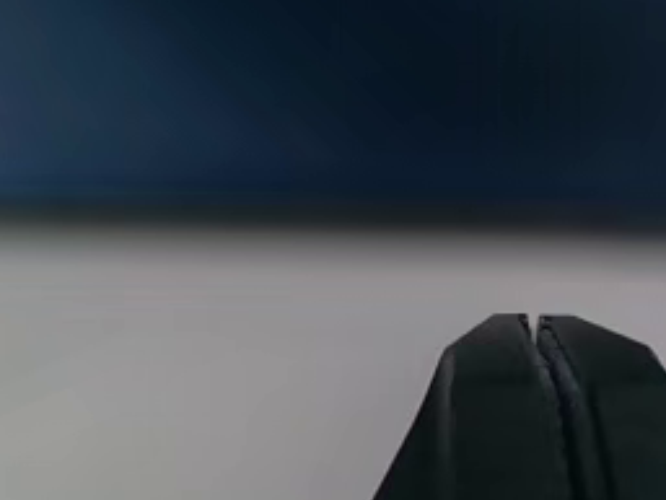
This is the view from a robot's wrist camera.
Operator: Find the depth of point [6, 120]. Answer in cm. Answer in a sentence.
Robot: Seen from the camera, point [6, 120] lies at a depth of 10.3 centimeters.
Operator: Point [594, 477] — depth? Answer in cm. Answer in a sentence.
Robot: The camera sees point [594, 477] at a depth of 6.6 centimeters.
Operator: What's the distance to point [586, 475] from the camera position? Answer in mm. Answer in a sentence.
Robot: In this image, the depth of point [586, 475] is roughly 67 millimeters.
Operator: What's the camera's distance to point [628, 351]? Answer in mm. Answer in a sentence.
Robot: From where the picture was taken, point [628, 351] is about 79 millimeters away.
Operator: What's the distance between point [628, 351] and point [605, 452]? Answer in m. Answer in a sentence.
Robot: The distance separating point [628, 351] and point [605, 452] is roughly 0.014 meters.
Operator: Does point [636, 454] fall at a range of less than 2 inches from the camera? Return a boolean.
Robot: false
